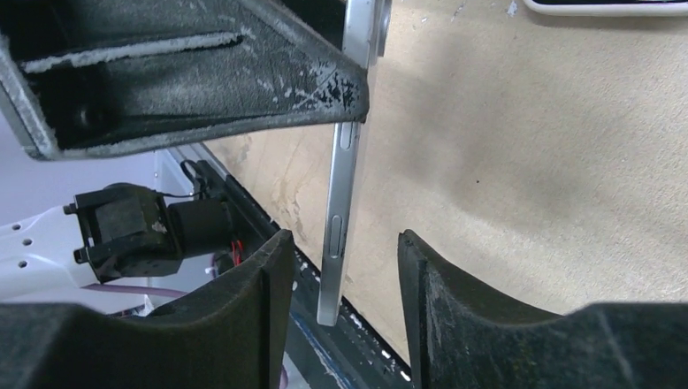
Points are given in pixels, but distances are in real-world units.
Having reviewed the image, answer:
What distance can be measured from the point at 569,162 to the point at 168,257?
0.35 meters

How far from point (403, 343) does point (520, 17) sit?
21.5 centimetres

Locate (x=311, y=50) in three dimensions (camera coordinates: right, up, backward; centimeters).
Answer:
(-0.8, 3.4, -9.1)

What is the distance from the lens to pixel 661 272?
15.2 cm

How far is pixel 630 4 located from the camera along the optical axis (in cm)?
13.9

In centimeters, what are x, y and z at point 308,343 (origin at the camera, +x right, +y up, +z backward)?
(-3.3, -13.9, -35.7)

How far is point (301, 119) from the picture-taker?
0.10 meters

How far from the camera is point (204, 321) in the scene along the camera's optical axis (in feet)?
0.21

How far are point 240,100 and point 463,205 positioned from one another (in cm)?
15.6

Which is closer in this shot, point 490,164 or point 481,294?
point 481,294

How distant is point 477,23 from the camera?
198 millimetres

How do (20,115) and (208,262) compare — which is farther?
(208,262)

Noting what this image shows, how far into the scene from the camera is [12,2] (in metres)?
0.09

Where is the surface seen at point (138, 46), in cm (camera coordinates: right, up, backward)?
(-4.8, 3.5, -9.0)

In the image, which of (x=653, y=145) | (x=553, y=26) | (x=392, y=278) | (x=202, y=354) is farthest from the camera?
(x=392, y=278)

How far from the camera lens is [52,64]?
8.7 centimetres

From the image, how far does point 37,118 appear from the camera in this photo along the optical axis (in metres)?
0.09

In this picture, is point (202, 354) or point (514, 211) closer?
point (202, 354)

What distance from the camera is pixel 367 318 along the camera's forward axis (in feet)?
0.98

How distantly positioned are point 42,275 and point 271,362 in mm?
312

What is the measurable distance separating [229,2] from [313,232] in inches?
10.34

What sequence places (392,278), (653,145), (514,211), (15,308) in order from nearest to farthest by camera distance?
(15,308) → (653,145) → (514,211) → (392,278)

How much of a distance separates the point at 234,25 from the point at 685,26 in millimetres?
159
